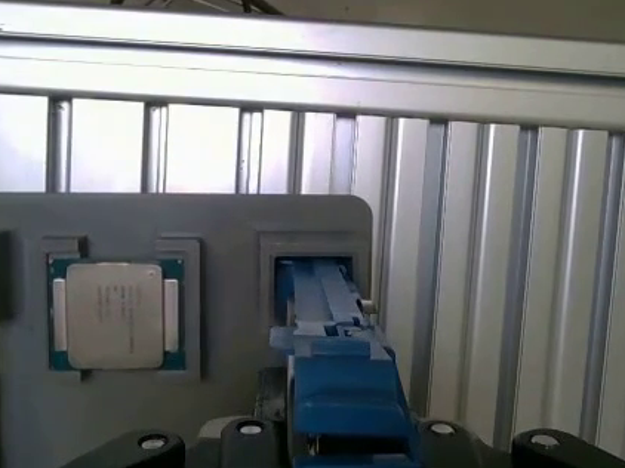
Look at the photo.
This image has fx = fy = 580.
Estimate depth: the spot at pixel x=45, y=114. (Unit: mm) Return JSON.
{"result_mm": 232}

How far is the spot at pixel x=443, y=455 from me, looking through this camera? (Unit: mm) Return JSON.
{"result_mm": 100}

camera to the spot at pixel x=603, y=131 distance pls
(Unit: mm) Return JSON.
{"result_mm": 259}

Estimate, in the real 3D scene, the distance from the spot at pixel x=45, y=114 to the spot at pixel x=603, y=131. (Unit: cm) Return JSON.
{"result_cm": 24}

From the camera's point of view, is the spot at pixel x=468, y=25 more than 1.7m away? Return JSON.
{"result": false}

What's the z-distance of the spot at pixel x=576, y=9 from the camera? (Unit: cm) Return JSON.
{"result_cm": 110}

